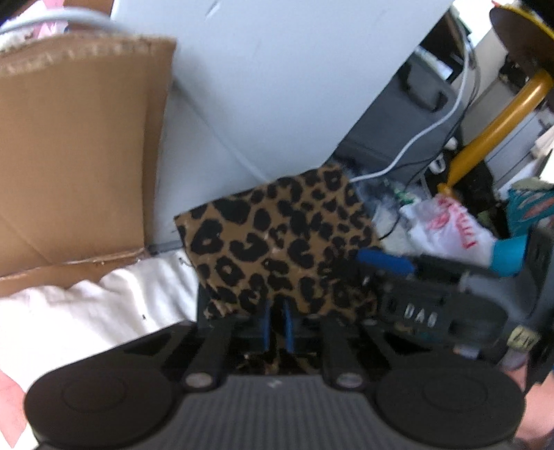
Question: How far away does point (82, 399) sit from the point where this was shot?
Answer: 0.039 metres

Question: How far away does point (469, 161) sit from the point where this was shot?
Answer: 0.626 metres

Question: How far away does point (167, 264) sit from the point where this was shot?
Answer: 0.226 metres

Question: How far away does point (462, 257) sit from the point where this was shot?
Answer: 0.307 metres

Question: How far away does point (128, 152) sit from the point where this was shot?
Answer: 0.112 metres

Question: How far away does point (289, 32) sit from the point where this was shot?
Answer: 0.108 metres

